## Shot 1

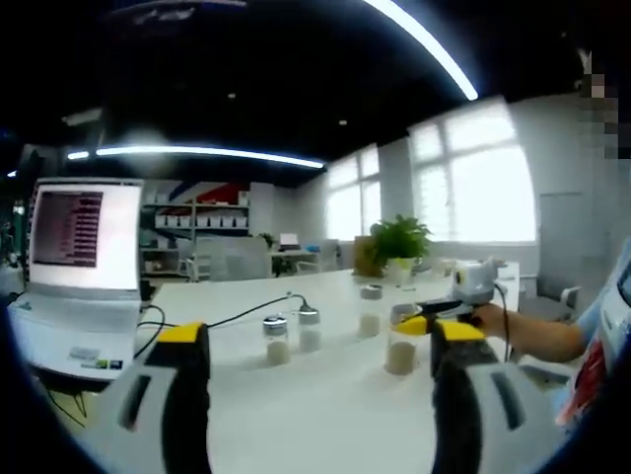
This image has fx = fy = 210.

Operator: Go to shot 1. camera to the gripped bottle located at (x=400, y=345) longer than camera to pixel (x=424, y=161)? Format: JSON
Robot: {"estimate": false}
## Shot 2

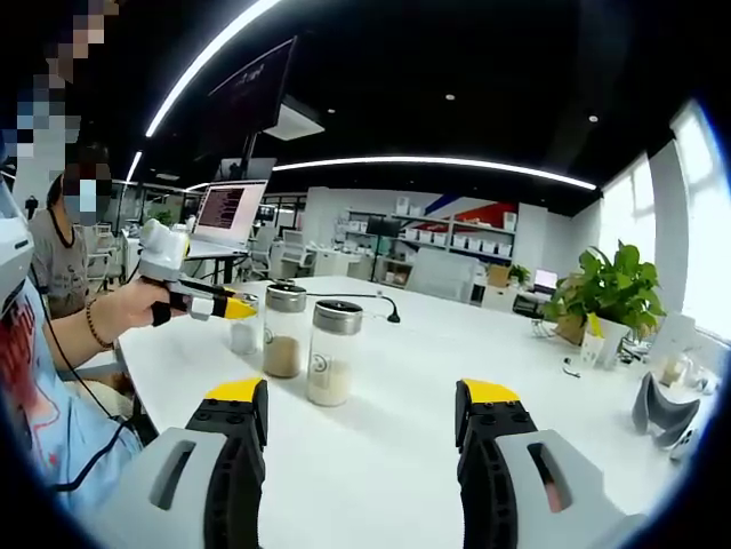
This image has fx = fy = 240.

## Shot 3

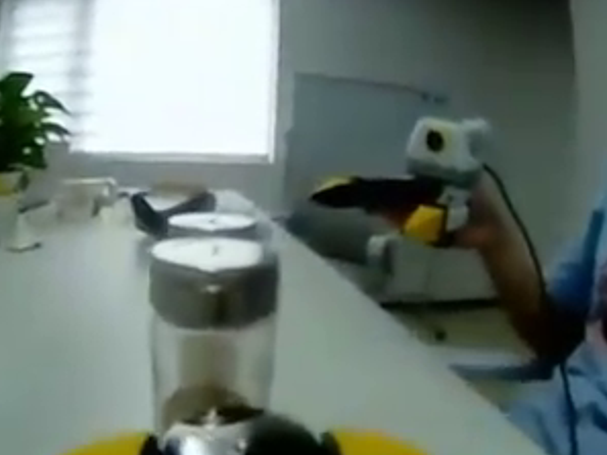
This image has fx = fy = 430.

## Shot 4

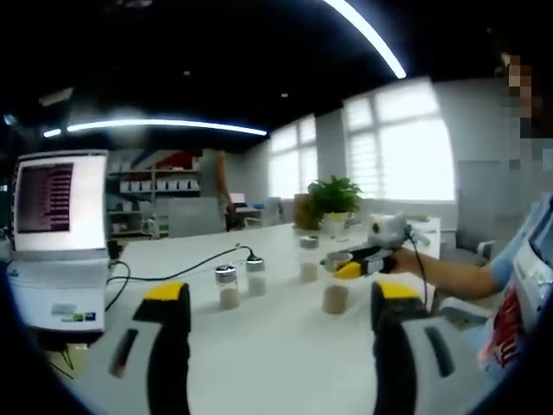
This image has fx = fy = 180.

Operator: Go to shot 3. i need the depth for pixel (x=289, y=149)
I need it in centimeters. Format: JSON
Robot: {"estimate_cm": 215}
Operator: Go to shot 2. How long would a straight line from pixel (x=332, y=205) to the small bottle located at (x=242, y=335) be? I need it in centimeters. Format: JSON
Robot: {"estimate_cm": 569}
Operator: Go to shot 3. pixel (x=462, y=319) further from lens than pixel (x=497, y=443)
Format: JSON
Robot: {"estimate": true}
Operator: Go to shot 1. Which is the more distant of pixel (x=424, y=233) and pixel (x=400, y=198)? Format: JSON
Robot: {"estimate": "pixel (x=400, y=198)"}
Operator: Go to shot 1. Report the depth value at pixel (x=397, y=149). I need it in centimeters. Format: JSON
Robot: {"estimate_cm": 290}
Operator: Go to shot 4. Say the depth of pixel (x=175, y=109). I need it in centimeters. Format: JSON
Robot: {"estimate_cm": 287}
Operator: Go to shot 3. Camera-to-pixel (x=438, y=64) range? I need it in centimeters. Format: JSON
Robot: {"estimate_cm": 249}
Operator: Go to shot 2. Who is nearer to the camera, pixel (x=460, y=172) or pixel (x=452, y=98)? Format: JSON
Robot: {"estimate": "pixel (x=452, y=98)"}
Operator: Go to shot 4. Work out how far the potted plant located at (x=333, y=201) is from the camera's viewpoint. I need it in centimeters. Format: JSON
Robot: {"estimate_cm": 110}
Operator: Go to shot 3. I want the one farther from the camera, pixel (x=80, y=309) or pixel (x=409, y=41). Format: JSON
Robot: {"estimate": "pixel (x=409, y=41)"}
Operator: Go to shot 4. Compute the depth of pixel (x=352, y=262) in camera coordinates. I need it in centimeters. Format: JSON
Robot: {"estimate_cm": 30}
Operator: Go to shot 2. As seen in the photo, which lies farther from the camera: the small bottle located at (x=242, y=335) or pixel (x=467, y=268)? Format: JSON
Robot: {"estimate": "pixel (x=467, y=268)"}
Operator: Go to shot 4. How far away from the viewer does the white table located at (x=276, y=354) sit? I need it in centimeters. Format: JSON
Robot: {"estimate_cm": 21}
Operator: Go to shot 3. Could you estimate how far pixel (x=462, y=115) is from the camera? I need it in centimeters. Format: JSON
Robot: {"estimate_cm": 256}
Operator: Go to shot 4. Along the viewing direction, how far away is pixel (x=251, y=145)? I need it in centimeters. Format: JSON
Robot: {"estimate_cm": 528}
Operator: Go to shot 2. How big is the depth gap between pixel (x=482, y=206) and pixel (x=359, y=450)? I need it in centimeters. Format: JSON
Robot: {"estimate_cm": 462}
